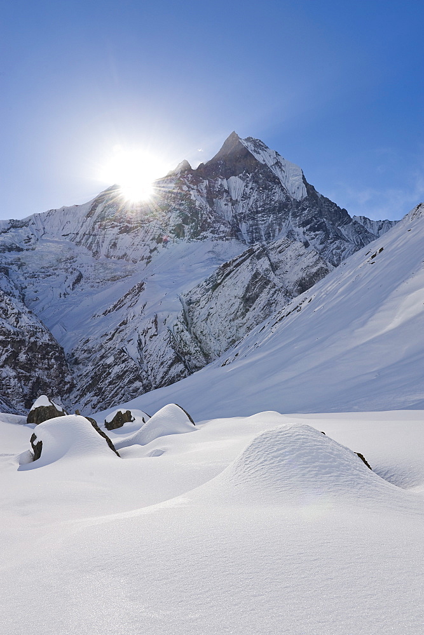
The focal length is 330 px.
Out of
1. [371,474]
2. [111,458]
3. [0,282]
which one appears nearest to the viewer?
[371,474]

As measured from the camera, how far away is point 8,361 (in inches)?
2243

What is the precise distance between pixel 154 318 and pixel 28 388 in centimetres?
2557

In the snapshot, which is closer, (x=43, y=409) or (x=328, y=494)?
(x=328, y=494)

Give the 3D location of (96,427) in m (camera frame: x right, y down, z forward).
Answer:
(-5.24, 4.97, 14.76)

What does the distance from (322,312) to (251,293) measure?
29.7 metres

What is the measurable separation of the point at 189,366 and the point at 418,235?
35660mm

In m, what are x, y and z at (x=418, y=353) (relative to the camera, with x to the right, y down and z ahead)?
(8.36, 1.45, 13.18)

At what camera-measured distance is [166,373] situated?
5075cm

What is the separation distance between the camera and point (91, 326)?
65.9 metres

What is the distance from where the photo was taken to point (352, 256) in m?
33.8

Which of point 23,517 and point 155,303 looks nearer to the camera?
point 23,517

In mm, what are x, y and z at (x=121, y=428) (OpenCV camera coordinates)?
(-5390, 6578, 19312)

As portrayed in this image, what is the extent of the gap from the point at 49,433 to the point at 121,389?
4417 centimetres

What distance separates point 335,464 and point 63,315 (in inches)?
3031

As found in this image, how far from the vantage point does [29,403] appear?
56844 millimetres

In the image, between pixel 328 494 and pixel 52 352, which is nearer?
pixel 328 494

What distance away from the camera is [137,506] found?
4438mm

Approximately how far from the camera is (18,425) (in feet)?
59.4

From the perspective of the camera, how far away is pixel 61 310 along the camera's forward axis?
242ft

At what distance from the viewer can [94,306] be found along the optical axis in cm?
7281

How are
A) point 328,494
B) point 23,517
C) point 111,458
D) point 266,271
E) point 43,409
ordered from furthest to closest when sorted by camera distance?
point 266,271, point 43,409, point 111,458, point 23,517, point 328,494

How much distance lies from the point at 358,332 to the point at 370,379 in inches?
204
